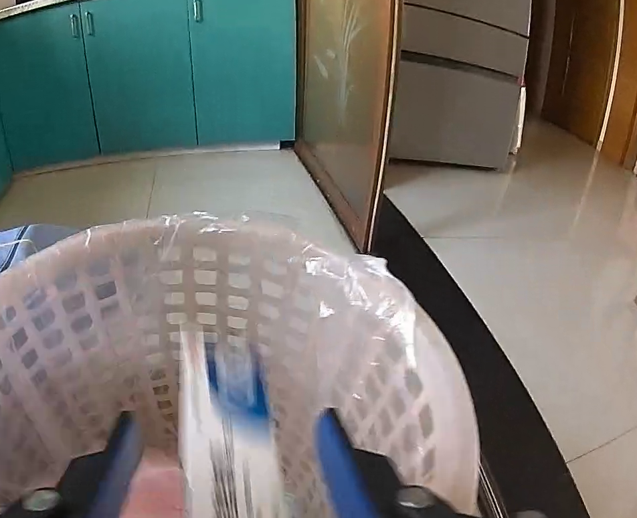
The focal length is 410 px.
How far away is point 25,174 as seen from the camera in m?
1.479

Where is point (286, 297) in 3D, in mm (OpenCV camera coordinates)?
(-21, 25, 268)

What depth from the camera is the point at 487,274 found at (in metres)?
1.193

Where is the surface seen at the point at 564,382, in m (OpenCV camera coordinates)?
(0.636, 0.274, 0.872)

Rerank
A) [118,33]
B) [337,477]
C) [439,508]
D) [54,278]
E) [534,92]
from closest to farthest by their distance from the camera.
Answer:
[439,508], [337,477], [54,278], [118,33], [534,92]

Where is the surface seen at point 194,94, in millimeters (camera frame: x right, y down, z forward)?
(-476, -692, 1555)

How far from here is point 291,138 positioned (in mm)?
1794

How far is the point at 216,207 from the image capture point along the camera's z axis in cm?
132.9

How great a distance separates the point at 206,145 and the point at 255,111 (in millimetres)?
261

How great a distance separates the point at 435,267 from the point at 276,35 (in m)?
1.107

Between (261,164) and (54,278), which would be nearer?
(54,278)

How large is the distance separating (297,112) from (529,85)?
123.88 inches

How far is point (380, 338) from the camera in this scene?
22.9 centimetres

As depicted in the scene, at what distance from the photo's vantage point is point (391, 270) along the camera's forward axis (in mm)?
1111

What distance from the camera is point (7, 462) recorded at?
166 mm

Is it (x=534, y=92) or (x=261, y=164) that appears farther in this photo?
(x=534, y=92)

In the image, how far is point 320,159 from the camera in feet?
5.033

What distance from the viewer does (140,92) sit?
1476mm

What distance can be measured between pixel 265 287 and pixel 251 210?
3.596 ft

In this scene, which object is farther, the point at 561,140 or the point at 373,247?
the point at 561,140

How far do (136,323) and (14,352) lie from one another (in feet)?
0.305

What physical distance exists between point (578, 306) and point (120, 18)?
1.909 metres

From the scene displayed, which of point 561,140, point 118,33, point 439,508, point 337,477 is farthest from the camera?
point 561,140
